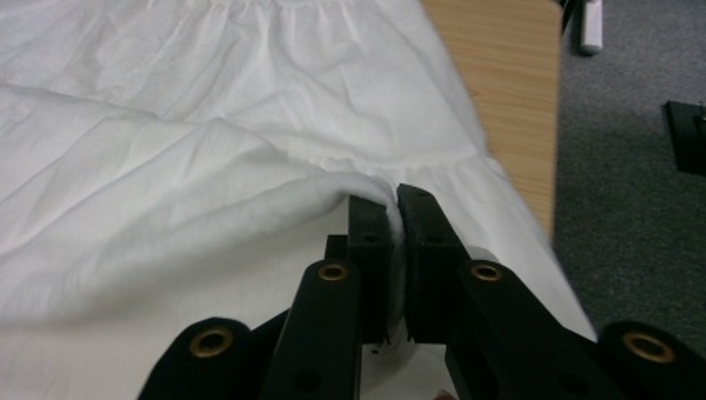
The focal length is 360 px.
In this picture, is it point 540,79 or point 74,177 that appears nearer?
point 74,177

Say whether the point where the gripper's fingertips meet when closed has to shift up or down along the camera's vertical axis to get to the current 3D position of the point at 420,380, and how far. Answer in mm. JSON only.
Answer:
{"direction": "down", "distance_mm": 78}

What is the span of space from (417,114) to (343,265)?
0.21 meters

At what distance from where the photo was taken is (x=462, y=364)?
7.3 cm

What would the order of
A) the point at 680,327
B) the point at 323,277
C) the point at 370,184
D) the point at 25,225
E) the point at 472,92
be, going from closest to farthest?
the point at 323,277 < the point at 370,184 < the point at 25,225 < the point at 472,92 < the point at 680,327

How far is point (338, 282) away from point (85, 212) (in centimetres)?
22.5

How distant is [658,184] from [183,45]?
1.21m

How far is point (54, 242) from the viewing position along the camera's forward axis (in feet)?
0.70

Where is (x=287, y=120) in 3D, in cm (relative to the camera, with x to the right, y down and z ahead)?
(-5.0, -6.0, 27.6)

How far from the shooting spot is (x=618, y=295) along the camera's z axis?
2.706 ft

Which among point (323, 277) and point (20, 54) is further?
point (20, 54)

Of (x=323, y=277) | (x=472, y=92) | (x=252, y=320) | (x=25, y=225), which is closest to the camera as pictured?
(x=323, y=277)

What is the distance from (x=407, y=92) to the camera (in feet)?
0.91

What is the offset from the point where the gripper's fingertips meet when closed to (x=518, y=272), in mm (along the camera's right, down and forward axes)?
(79, 32, 77)

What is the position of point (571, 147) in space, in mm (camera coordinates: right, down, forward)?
(662, -157, 1085)

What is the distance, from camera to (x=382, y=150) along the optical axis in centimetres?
24.9

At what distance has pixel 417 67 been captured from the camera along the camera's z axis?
0.955ft

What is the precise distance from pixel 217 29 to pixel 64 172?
203mm

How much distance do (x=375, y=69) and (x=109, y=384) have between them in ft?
0.90

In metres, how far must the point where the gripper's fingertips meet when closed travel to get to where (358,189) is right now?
0.01

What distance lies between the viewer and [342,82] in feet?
0.98

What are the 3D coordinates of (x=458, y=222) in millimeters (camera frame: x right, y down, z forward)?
(62, 13, 210)

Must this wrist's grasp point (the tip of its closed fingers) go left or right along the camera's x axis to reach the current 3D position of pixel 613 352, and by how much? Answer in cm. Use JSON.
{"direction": "right", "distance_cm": 3.2}

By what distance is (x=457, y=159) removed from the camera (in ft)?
0.77

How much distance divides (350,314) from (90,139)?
282 millimetres

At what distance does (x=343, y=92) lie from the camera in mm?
290

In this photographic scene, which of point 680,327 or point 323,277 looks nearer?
point 323,277
